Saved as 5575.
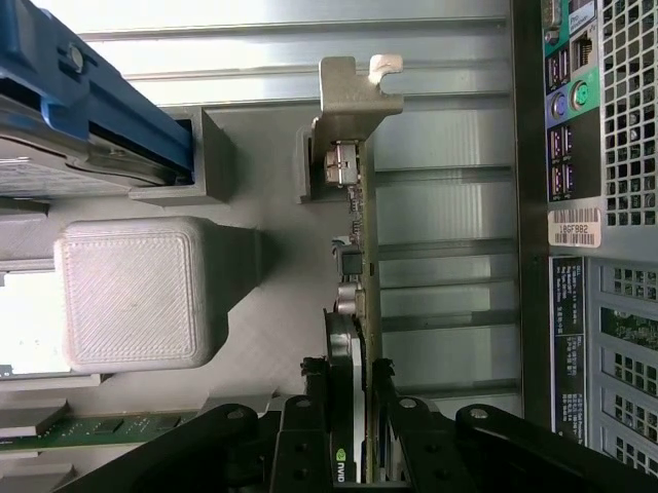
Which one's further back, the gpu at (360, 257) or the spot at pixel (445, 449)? gpu at (360, 257)
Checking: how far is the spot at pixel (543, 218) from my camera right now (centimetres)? 20.5
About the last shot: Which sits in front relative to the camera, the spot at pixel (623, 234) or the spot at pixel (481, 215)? spot at pixel (623, 234)
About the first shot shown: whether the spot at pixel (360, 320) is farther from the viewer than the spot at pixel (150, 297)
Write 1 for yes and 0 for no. 1
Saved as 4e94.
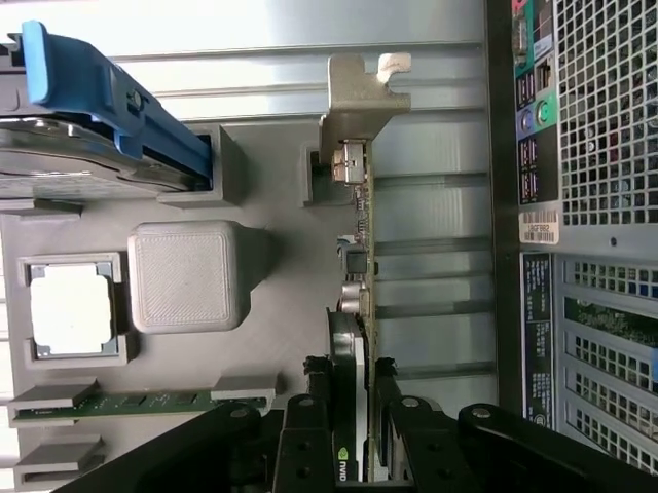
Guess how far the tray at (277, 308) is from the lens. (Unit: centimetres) 24.7
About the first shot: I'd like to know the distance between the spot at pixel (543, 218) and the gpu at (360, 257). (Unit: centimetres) 12.0
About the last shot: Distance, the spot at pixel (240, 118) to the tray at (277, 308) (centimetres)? 11.8
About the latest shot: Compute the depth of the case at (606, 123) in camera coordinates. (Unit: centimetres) 16.4
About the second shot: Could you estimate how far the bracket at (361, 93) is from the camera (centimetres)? 11.2
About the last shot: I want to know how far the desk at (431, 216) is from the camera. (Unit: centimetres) 25.0
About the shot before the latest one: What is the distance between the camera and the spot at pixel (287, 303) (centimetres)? 21.8
